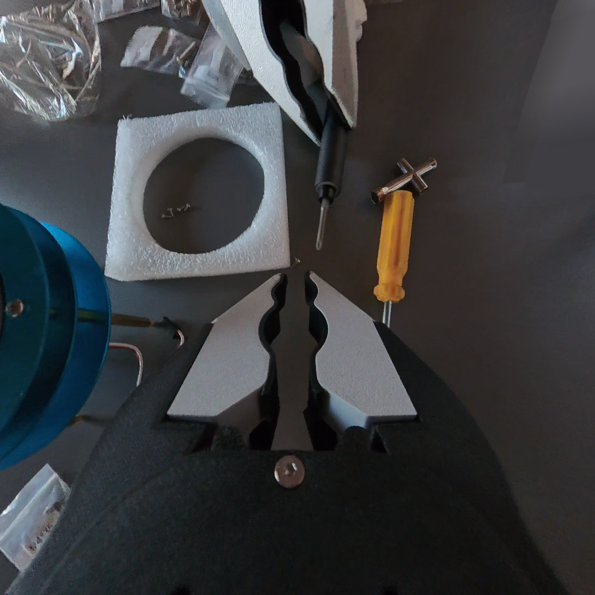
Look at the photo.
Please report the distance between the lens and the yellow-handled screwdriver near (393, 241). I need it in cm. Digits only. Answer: 14.8
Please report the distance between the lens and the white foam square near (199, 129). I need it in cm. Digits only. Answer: 17.8
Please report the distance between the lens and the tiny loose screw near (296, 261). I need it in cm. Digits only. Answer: 16.4
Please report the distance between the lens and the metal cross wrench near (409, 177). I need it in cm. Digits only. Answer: 16.1
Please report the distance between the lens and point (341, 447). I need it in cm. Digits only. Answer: 5.7
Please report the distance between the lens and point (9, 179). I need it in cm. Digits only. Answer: 19.2
